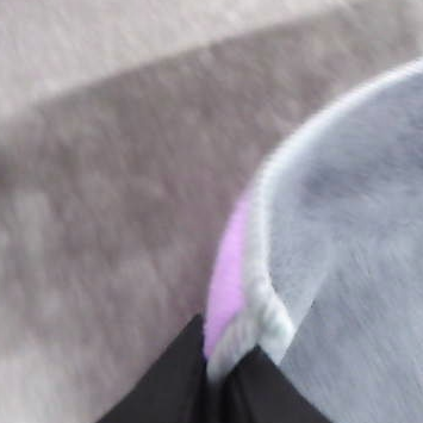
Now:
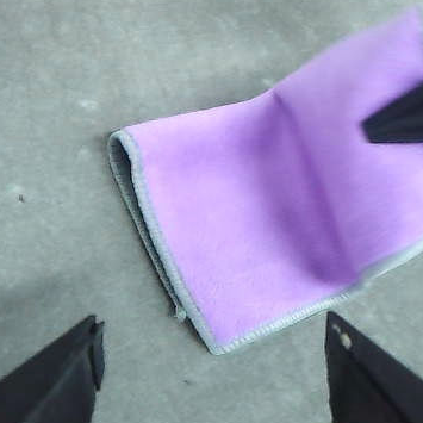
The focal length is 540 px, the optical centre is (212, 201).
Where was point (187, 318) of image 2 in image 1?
out of view
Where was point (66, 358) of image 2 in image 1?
on the gripper
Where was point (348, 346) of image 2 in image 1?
on the gripper
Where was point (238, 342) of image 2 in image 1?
out of view
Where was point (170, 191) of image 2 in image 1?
out of view
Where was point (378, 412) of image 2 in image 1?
on the gripper
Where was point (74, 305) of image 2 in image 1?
out of view
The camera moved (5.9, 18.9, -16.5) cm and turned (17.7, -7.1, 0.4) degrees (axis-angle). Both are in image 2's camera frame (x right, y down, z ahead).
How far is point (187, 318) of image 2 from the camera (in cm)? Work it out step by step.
Same point in image 1: out of view, so can't triangulate
Depth ~ 27.9 cm
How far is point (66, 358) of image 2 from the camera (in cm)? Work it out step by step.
Same point in image 1: it moves with the camera, so can't triangulate
Depth ~ 10.4 cm
